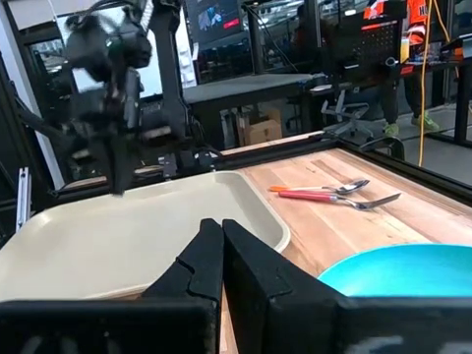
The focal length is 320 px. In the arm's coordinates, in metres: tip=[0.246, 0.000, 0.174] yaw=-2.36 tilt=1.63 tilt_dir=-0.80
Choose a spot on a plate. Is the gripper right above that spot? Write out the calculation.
Plate: pixel (424, 279)
Going straight down, the gripper lands: below the image
Gap right in the image ~ 0.194 m
Gap up in the image ~ 0.177 m
Image right, in the arm's axes = (cos(yaw), sin(yaw)) = (cos(-2.36), sin(-2.36)) = (-0.710, -0.704)
Image up, in the arm's axes = (-sin(yaw), cos(yaw)) = (0.704, -0.710)
Move = gap right * image right + gap up * image up = 0.194 * (-0.710, -0.704) + 0.177 * (0.704, -0.710) = (-0.013, -0.262) m
Goal = tip + move = (0.246, 0.000) + (-0.013, -0.262) = (0.233, -0.262) m
Distance to move = sqrt((-0.013)**2 + (-0.262)**2) = 0.262 m
Lined up (within 0.02 m)? 0.262 >= 0.02, so no
